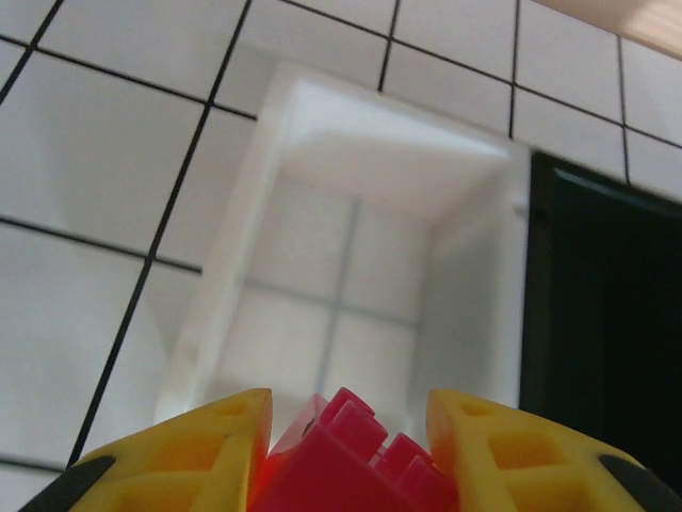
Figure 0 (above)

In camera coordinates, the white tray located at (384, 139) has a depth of 8 inches.
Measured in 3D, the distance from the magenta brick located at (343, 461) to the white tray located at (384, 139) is 6 inches.
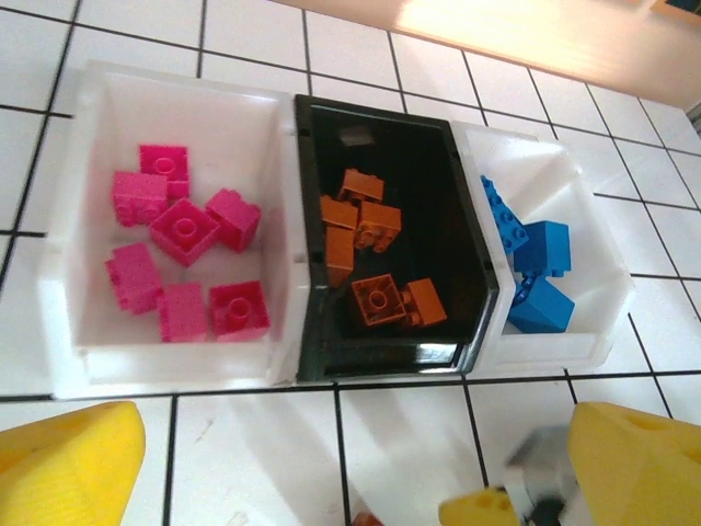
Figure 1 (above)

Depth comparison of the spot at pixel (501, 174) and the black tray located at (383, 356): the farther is the spot at pixel (501, 174).
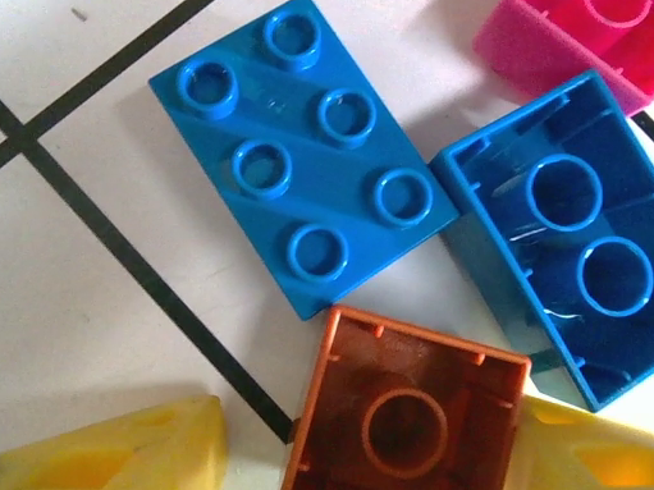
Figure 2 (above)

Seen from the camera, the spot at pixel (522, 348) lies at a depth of 4 inches.
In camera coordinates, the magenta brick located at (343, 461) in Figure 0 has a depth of 3 inches.
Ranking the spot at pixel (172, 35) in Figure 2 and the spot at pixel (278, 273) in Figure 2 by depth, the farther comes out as the spot at pixel (172, 35) in Figure 2.
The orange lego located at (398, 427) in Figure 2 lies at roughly 4 inches from the camera.
